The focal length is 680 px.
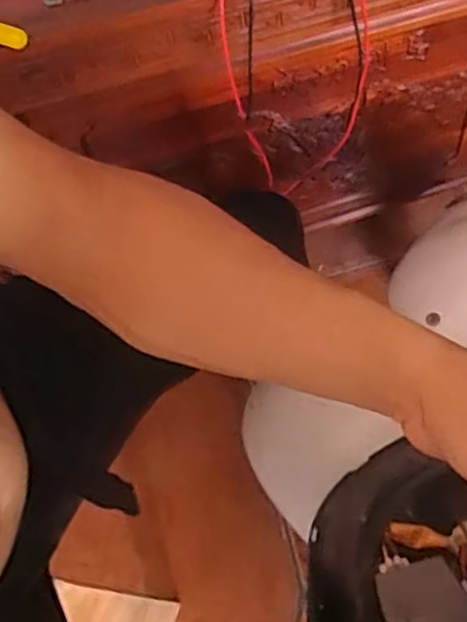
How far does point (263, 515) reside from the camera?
1104mm

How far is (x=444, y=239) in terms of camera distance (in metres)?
0.684

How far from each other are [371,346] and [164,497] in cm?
83.7

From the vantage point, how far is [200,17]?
0.582m

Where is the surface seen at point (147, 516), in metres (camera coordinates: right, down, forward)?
(-0.121, 0.295, 1.116)

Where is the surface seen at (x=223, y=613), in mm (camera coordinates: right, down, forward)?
(-7, 413, 1062)

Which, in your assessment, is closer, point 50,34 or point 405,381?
point 405,381

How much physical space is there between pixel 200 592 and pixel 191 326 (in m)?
0.803

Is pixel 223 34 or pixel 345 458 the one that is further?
pixel 345 458

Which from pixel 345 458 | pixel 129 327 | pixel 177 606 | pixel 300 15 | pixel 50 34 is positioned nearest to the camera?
pixel 129 327

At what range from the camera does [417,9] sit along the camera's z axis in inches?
28.33

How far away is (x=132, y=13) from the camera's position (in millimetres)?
573

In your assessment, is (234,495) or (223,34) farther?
(234,495)

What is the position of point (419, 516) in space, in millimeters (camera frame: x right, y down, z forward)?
(137, 146, 520)

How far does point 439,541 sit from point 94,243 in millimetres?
326

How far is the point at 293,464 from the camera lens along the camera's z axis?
2.386ft

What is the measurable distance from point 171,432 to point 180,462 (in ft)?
0.156

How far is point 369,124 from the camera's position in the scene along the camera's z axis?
90.4cm

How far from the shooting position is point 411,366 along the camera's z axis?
0.338m

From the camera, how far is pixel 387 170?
1.029 m

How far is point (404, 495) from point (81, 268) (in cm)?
31.0

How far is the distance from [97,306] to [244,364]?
85 millimetres

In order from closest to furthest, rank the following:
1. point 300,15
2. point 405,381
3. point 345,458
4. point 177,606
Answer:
1. point 405,381
2. point 300,15
3. point 345,458
4. point 177,606
